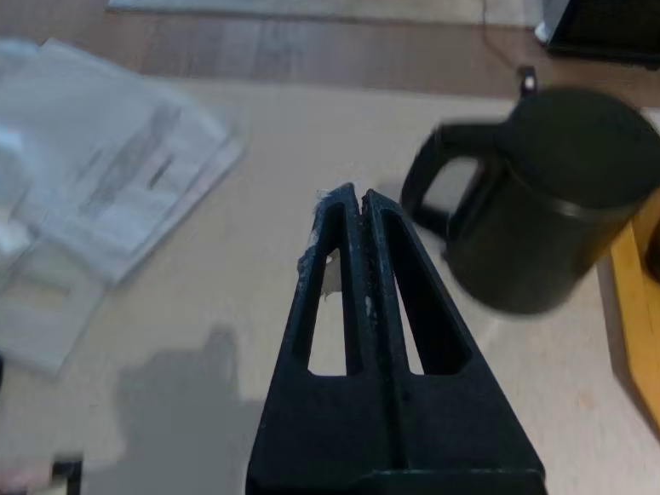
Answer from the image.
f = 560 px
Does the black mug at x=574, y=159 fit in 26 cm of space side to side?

Yes.

